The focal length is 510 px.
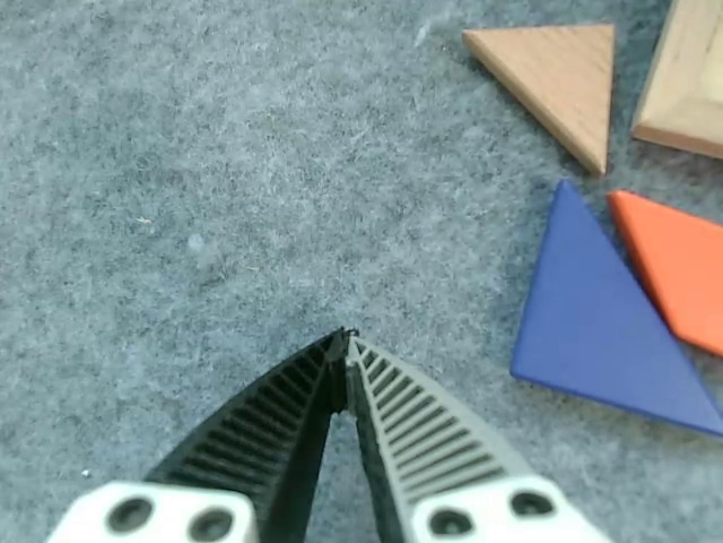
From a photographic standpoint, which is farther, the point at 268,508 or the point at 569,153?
the point at 569,153

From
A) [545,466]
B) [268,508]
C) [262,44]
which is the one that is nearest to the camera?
[268,508]

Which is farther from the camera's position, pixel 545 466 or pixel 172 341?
pixel 172 341

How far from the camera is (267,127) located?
14.6cm

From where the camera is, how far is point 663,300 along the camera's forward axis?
0.111m

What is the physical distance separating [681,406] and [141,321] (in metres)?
0.142

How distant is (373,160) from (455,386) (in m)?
0.064

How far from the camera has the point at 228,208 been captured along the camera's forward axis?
148 mm

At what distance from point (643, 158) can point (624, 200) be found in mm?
17

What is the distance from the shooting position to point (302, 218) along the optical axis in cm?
14.3

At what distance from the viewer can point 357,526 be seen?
134 mm

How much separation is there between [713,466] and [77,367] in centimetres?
17.4

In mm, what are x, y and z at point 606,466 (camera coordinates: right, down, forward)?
(58, 46, 121)

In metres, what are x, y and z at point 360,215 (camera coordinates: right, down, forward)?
(0.000, -0.016, 0.139)

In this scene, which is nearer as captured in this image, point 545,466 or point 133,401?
point 545,466

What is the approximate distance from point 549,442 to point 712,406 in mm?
35

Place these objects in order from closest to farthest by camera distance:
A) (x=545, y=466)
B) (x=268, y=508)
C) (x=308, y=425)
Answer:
(x=268, y=508) < (x=308, y=425) < (x=545, y=466)

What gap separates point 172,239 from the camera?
0.498ft

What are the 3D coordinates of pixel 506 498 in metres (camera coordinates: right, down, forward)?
(0.021, 0.033, 0.074)

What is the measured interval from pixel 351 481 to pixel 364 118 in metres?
0.097

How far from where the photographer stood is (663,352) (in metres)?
0.111

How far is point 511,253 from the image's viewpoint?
5.08 inches

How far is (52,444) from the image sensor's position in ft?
0.520
